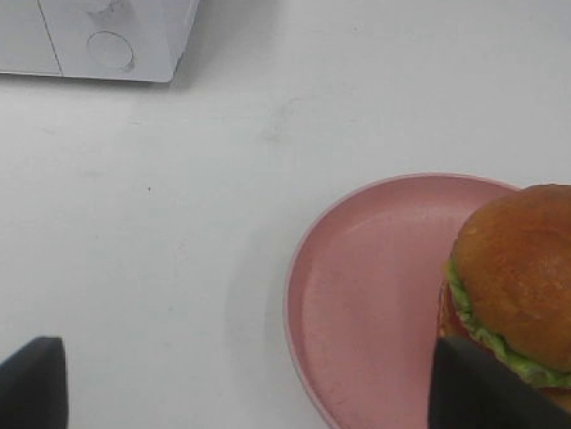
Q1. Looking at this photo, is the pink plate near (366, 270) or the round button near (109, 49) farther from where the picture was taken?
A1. The round button

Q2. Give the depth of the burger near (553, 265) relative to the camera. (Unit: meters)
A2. 0.286 m

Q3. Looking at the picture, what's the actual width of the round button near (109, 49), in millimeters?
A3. 35 mm

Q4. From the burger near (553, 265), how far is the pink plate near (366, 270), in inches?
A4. 5.2 in

